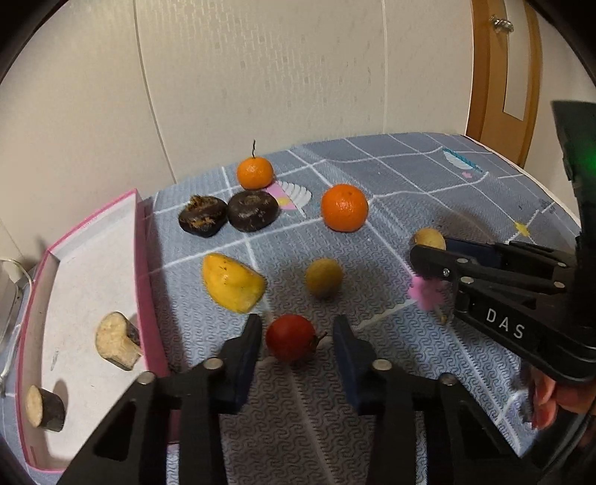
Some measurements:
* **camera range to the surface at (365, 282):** 15 cm
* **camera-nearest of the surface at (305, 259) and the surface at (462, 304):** the surface at (462, 304)
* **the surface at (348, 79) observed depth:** 29 cm
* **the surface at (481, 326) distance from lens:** 7 cm
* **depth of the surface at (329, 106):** 31 cm
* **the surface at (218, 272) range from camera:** 13 cm
